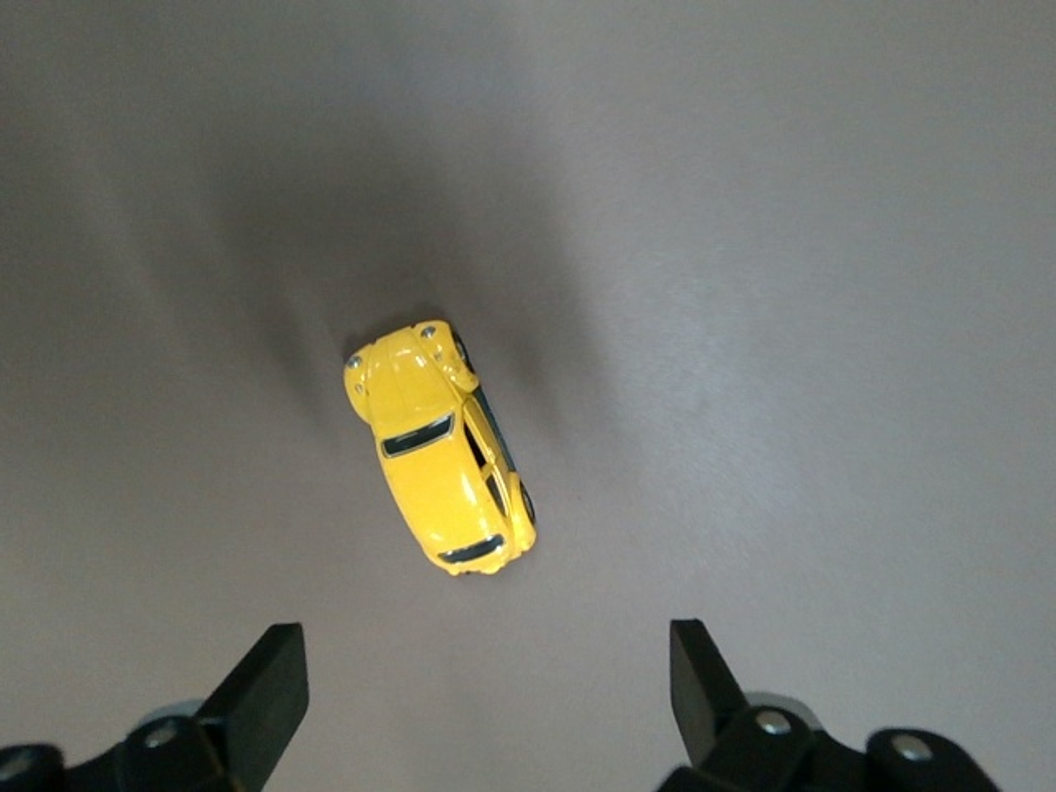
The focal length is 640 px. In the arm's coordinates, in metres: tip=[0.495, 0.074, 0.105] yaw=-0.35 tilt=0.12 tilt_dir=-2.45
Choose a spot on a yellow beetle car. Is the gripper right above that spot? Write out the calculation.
Yellow beetle car: at (413, 383)
Where the gripper would land: (514, 509)
Offset right in the picture ≈ -0.035 m
Offset up in the picture ≈ 0.050 m
Picture right, in the arm's axes = (cos(yaw), sin(yaw)) = (cos(-0.35), sin(-0.35)) = (0.939, -0.343)
Picture up, in the arm's axes = (-sin(yaw), cos(yaw)) = (0.343, 0.939)
Move = offset right * picture right + offset up * picture up = -0.035 * (0.939, -0.343) + 0.050 * (0.343, 0.939) = (-0.016, 0.059) m
New position = tip + move = (0.495, 0.074) + (-0.016, 0.059) = (0.479, 0.133) m
Distance to move = sqrt((-0.016)^2 + 0.059^2) = 0.061 m
Lined up (within 0.02 m)? 0.061 >= 0.02, so no
